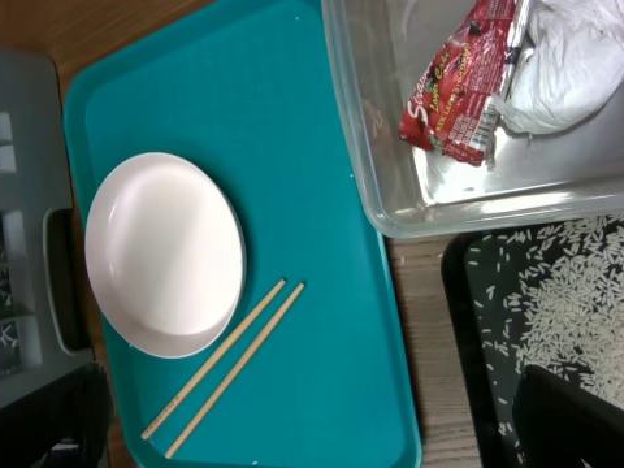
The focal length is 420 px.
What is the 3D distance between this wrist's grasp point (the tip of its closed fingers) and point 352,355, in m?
0.251

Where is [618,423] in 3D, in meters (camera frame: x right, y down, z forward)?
(0.049, 0.030, 0.066)

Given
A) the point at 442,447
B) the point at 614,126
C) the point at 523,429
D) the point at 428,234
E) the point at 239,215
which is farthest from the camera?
the point at 239,215

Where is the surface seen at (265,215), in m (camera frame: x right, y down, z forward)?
(-0.039, -0.016, 0.358)

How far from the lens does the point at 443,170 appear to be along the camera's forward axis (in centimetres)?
29.7

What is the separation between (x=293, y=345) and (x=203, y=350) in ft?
0.316

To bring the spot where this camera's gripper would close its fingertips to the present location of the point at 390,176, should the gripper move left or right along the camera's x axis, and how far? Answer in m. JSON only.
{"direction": "right", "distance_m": 0.052}

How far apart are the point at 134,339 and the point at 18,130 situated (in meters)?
0.231

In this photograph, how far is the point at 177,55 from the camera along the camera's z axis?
38.2 cm

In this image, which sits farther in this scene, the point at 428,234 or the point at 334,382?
the point at 334,382

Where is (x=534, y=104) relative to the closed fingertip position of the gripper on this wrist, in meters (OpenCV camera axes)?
(0.127, -0.108, 0.143)

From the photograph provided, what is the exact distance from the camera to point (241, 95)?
35.9 cm

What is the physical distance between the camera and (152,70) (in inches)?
15.56

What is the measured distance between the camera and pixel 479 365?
0.294 m

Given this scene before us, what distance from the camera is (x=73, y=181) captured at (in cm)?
45.2

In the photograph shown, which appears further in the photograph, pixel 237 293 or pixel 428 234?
pixel 237 293

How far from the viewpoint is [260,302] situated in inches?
14.43

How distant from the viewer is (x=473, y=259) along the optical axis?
11.43 inches

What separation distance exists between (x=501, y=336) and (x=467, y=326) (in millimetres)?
22

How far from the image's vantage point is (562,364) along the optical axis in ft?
0.896

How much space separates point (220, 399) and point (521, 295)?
27.7 centimetres

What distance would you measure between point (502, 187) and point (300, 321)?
18.6 cm

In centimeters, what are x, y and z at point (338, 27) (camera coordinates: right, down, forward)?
(1.4, -10.6, 21.6)

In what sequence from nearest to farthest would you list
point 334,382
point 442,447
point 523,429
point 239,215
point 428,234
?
point 523,429, point 428,234, point 442,447, point 334,382, point 239,215

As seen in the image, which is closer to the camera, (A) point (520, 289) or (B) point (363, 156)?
(B) point (363, 156)

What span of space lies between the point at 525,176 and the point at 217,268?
0.844 ft

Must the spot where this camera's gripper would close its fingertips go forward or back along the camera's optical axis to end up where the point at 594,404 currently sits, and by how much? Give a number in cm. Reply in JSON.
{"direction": "back", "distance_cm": 2.2}
